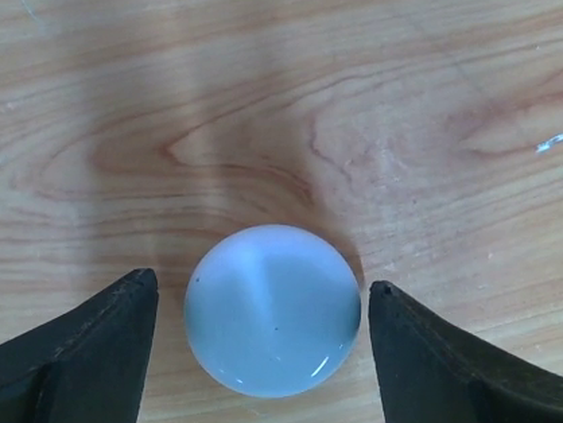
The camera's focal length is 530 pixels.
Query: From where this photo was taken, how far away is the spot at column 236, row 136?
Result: The spot at column 236, row 136 appears at a camera distance of 0.147 metres.
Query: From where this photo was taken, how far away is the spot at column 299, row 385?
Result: The spot at column 299, row 385 appears at a camera distance of 0.145 metres.
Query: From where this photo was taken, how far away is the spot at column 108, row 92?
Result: The spot at column 108, row 92 appears at a camera distance of 0.141 metres.
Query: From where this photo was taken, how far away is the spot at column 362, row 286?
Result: The spot at column 362, row 286 appears at a camera distance of 0.161 metres.
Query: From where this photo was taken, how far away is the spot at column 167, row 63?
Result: The spot at column 167, row 63 appears at a camera distance of 0.141 metres.
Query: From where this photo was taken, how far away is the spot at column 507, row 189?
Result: The spot at column 507, row 189 appears at a camera distance of 0.159 metres.
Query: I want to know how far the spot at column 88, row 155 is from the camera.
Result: Measured from the camera, the spot at column 88, row 155 is 0.144 metres away.
